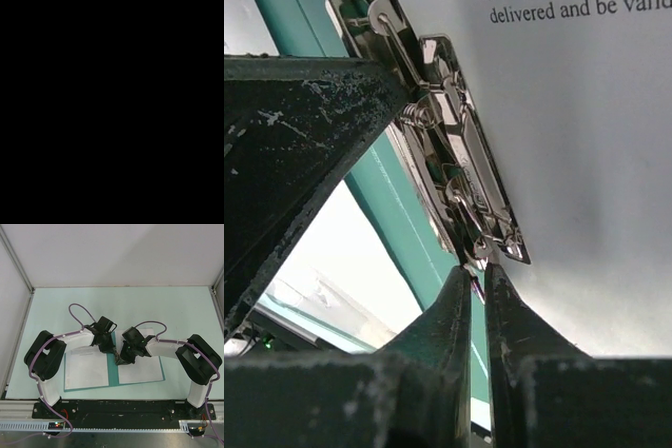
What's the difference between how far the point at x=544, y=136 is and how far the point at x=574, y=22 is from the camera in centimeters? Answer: ~2.1 centimeters
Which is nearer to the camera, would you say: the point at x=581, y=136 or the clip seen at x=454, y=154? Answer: the point at x=581, y=136
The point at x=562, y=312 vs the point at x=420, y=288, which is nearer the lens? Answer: the point at x=562, y=312
